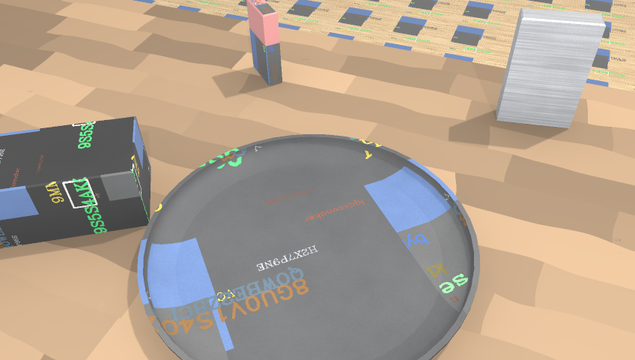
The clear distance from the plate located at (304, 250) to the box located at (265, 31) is 2.7 inches.
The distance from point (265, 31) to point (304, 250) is 6.0 inches.
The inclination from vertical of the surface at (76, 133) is 90°.
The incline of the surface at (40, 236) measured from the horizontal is 90°.
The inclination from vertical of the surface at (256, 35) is 0°.
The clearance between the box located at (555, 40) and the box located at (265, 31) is 5.5 inches.
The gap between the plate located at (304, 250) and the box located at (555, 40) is 3.0 inches.
